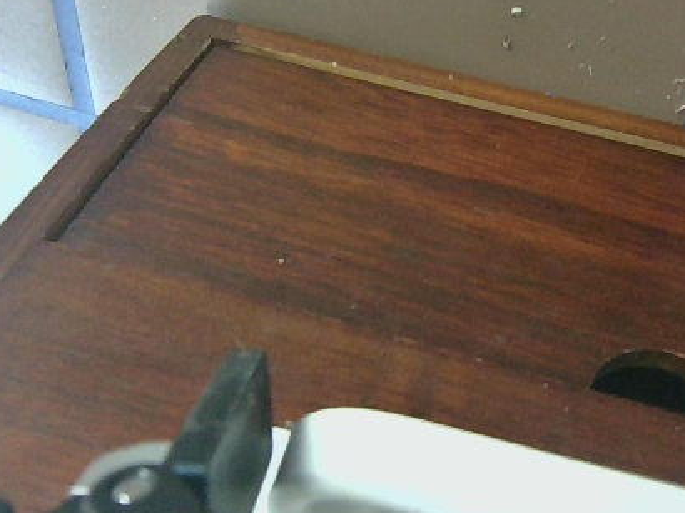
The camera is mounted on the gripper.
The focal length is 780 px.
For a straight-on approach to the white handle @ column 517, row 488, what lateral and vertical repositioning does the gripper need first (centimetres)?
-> 0.2 centimeters right, 1.7 centimeters down
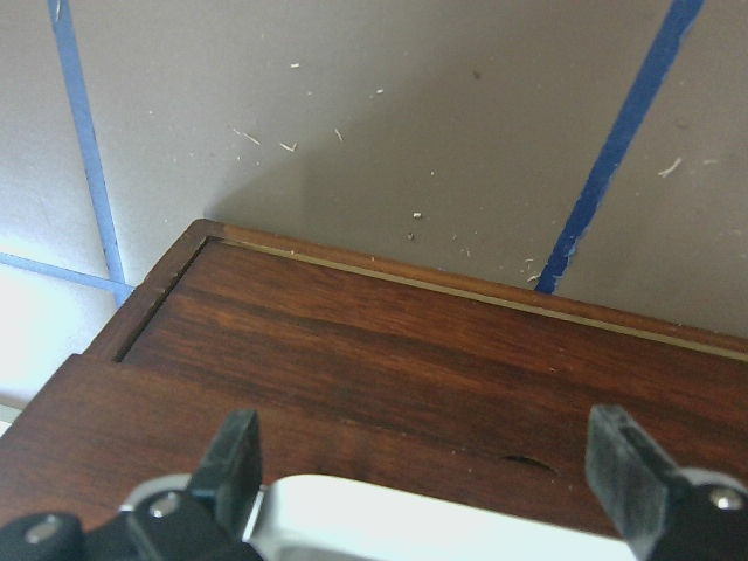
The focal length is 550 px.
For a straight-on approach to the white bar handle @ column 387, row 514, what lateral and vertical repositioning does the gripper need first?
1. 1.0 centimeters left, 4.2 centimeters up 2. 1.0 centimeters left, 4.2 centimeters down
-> 2.
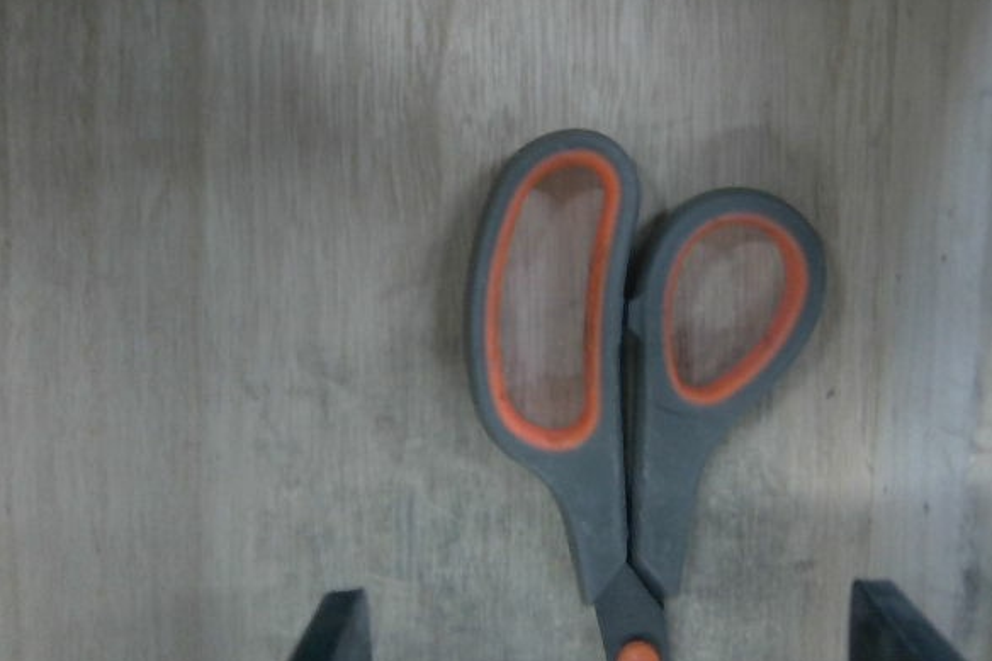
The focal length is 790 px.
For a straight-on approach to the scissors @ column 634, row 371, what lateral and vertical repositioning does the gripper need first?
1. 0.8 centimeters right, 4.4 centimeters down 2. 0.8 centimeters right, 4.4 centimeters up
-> 2.
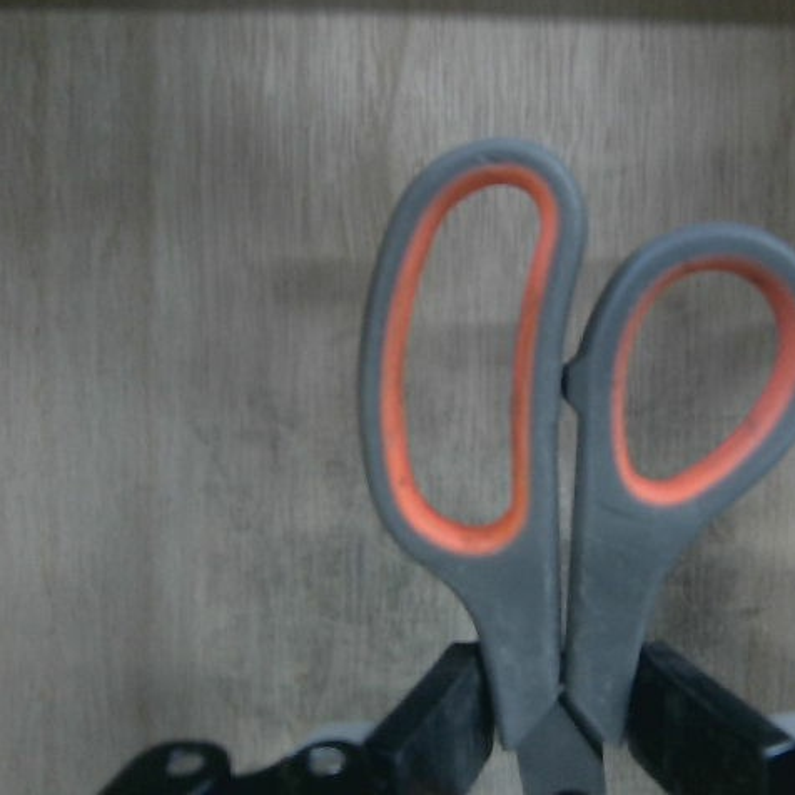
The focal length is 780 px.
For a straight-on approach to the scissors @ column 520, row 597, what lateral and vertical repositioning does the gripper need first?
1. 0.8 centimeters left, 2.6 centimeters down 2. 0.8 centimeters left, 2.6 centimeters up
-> 2.
